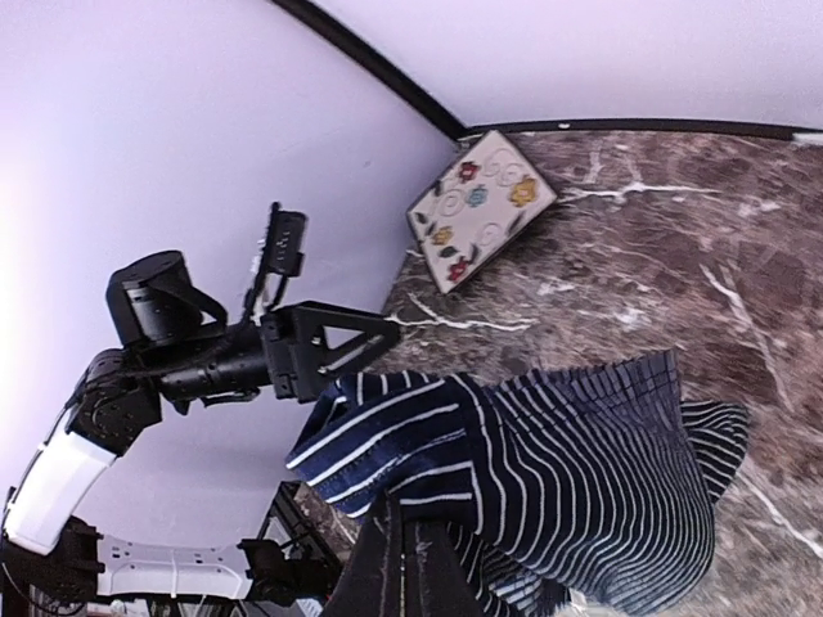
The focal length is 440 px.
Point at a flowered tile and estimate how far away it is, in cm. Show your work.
Position in the image: (484, 199)
Edge pixels: (424, 254), (528, 160)
Size in pixels = sqrt((528 - 424)^2 + (254 - 160)^2) = 140 px
Actual size ≈ 20.7 cm
Depth = focal length * actual size / size in pixels = 440 * 20.7 / 140 = 65.1 cm
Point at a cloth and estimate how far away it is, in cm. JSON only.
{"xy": [524, 494], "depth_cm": 10.8}
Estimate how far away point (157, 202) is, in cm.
53.0
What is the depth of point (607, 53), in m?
0.414
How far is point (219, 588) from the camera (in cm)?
43.7
